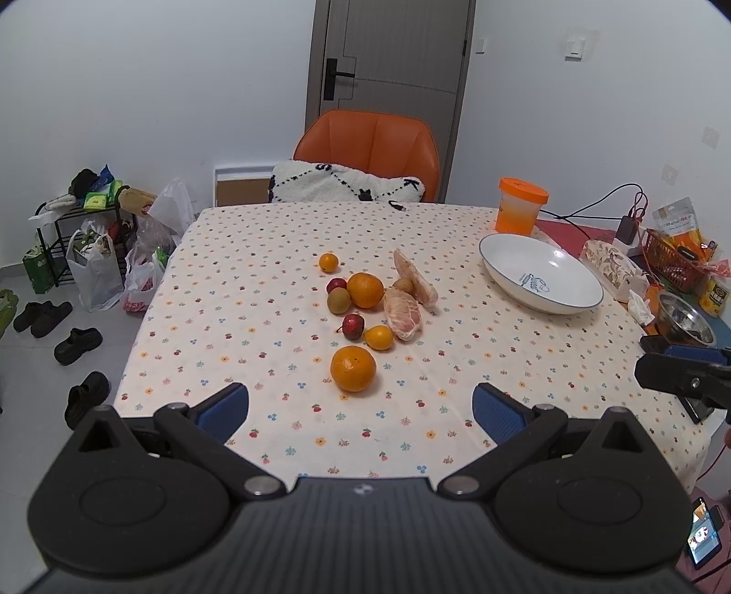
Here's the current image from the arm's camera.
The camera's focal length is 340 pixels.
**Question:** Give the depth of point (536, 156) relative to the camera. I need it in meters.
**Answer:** Around 1.24 m.

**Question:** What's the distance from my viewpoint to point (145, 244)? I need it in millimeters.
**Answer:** Around 1544 mm.

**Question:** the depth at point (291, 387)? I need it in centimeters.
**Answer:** Around 29 cm.

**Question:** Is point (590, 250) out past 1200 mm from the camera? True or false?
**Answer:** False.

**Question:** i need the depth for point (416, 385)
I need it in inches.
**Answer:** Around 12 in.

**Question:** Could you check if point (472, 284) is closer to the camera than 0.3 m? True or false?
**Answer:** False.

